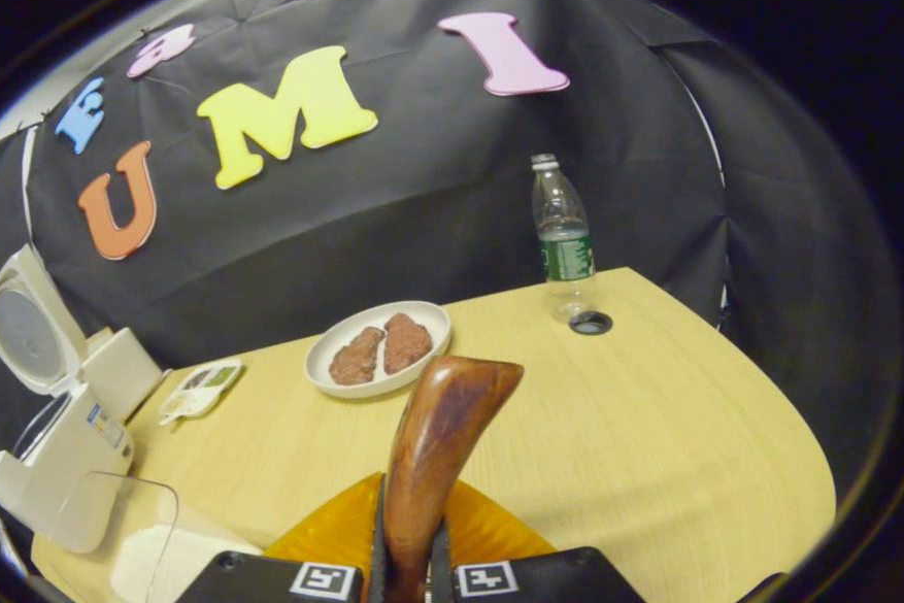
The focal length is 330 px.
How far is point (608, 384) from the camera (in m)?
0.268
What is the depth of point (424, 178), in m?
0.515
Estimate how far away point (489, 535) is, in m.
0.090
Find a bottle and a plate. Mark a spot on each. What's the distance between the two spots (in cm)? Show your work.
Bottle: at (559, 208), depth ≈ 31.4 cm
Plate: at (426, 314), depth ≈ 47.5 cm
Difference in the image plane ≈ 18.8 cm
Depth difference = 47.5 - 31.4 = 16.1 cm
Distance = sqrt(difference in the image plane^2 + depth difference^2) = sqrt(18.8^2 + 16.1^2) = 24.8 cm
